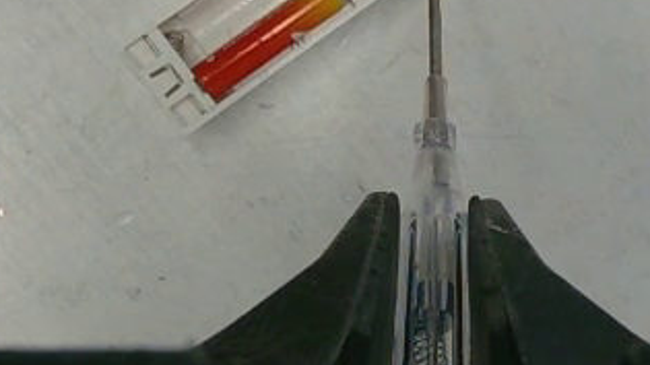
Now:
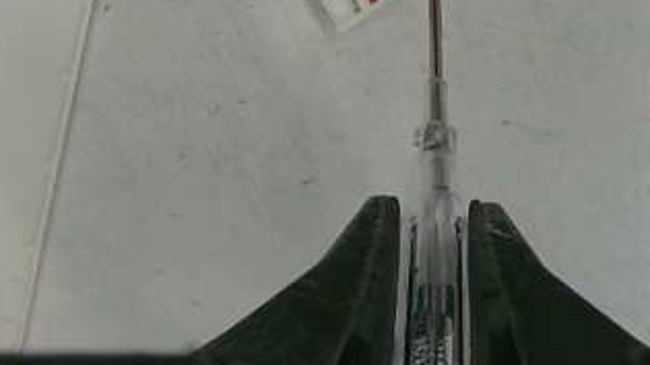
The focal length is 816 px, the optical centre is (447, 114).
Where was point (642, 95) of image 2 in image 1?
[601, 172]
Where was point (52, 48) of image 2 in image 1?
out of view
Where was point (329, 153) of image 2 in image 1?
hidden
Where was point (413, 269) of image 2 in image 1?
moved
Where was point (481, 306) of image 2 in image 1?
on the gripper
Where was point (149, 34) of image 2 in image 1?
[48, 230]
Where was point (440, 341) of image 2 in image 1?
moved
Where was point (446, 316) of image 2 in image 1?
moved
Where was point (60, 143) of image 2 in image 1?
out of view
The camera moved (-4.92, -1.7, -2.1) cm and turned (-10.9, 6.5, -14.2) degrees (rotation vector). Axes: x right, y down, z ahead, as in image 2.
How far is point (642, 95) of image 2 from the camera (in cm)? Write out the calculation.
Match in image 1: (601, 172)
Lens distortion: small
Without the rotation = (601, 172) rotated by (10.9, -6.5, 14.2) degrees = (508, 42)
Shift in x = 508 - 642 = -134 px
Pixels from centre = 508 - 447 = 61 px
Depth = (focal length · move right - pixels from centre · move ahead) / shift = (816 · (-4.92) - 61 · (-2.1)) / (-134) = (-4014.72 - (-128.1)) / (-134) = -3886.62 / (-134) = 29.0 cm
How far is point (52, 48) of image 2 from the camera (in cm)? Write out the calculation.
Match in image 1: out of view, so can't triangulate
Depth by eye ≈ 22.0 cm
